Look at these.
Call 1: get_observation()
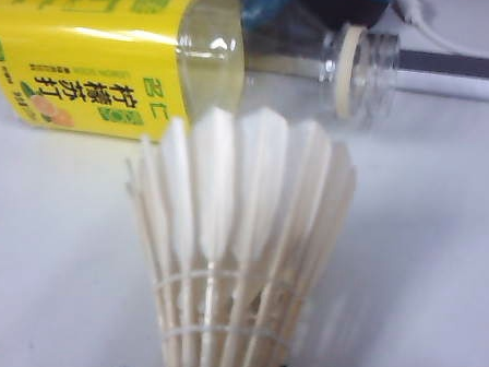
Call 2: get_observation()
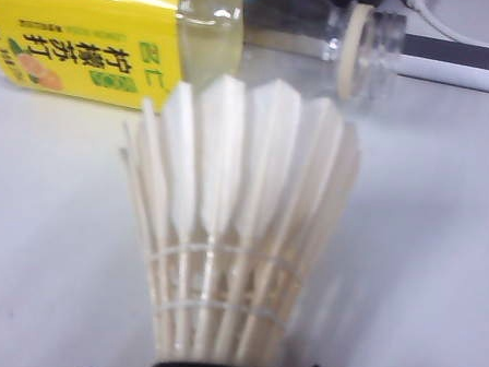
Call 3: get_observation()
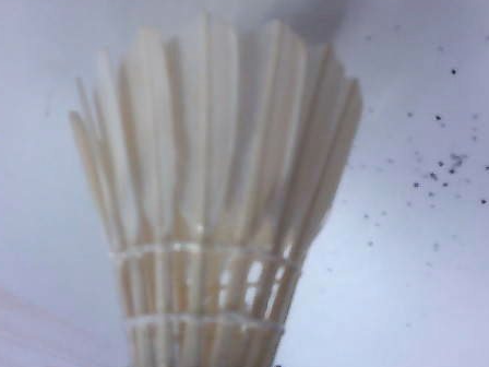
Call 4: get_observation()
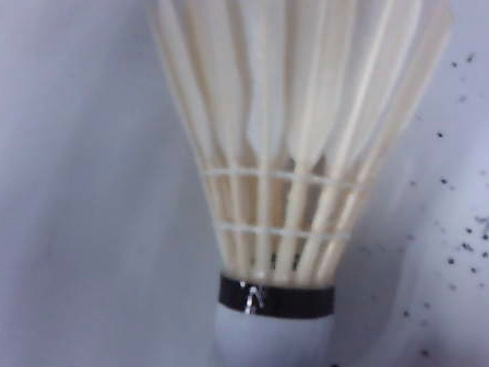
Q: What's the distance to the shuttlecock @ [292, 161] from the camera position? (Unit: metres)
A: 0.099 m
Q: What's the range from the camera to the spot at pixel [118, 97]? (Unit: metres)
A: 0.153 m
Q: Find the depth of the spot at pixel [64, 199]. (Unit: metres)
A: 0.147 m
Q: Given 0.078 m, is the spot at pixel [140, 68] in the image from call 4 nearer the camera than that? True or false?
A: False
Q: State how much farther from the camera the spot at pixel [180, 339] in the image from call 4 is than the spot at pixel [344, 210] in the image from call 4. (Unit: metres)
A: 0.027 m
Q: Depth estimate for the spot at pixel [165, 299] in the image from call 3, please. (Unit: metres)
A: 0.082 m
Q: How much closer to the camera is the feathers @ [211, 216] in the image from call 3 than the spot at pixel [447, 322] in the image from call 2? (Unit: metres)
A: 0.049 m
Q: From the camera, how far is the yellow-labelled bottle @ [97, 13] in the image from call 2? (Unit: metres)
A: 0.165 m
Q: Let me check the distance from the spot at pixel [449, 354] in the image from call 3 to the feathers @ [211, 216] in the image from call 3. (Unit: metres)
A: 0.127 m
